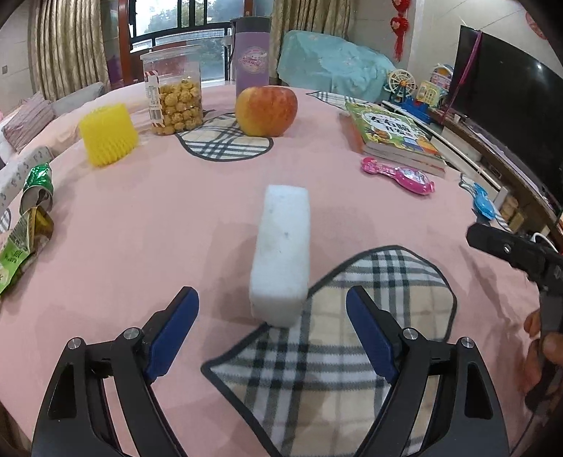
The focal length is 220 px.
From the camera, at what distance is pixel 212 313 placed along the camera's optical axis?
12.9cm

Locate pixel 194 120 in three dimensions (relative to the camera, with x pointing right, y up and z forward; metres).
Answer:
(-0.141, 0.177, 0.317)

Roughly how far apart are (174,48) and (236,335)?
369mm

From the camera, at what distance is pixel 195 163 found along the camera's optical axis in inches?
9.24

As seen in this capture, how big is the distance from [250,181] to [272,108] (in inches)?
4.70

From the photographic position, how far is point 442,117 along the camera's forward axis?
1.03 m

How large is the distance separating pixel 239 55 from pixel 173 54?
119mm

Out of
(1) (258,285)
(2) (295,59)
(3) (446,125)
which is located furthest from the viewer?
(2) (295,59)

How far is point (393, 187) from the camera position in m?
0.24

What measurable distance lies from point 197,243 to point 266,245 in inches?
3.00

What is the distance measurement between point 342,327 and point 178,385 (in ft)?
0.35

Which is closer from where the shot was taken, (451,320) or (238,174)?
(451,320)

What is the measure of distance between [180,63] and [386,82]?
1.76m

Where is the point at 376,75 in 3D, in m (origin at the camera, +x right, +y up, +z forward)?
(0.770, 1.208, 1.356)

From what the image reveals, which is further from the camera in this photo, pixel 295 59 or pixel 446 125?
pixel 295 59

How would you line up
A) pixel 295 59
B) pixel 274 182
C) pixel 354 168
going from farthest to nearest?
pixel 295 59
pixel 354 168
pixel 274 182

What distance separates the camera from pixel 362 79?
137.8cm

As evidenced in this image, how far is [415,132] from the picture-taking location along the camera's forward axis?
34.2 centimetres

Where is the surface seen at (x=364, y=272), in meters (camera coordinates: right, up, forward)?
(0.063, -0.033, 0.159)

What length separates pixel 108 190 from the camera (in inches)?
7.71

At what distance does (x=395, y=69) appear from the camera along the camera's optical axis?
1.29m

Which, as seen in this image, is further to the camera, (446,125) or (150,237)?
(446,125)

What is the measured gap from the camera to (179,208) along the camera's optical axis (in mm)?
186
